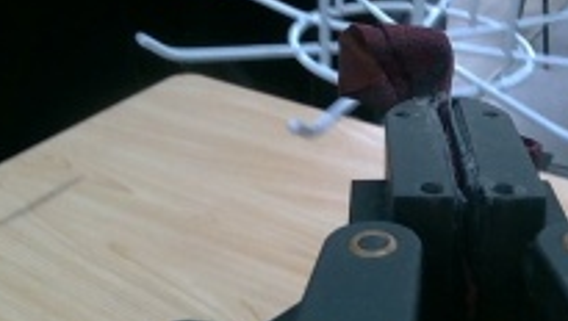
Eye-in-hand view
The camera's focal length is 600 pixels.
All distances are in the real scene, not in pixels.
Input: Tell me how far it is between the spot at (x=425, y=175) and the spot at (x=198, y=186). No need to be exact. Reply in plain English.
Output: ~44 centimeters
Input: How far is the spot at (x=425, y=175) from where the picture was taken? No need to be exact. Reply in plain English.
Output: Estimated at 8 centimeters.
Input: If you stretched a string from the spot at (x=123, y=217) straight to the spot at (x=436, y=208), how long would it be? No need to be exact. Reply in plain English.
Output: Straight line: 43 centimeters.
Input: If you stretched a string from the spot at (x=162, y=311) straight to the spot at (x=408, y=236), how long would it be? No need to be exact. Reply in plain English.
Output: Straight line: 35 centimeters.
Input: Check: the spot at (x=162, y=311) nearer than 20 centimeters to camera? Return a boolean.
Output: false
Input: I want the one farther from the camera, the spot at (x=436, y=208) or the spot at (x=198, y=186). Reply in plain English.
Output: The spot at (x=198, y=186) is the farther one.
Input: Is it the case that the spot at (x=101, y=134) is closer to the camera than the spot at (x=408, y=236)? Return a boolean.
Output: false
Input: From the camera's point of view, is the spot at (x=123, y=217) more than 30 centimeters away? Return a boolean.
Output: true
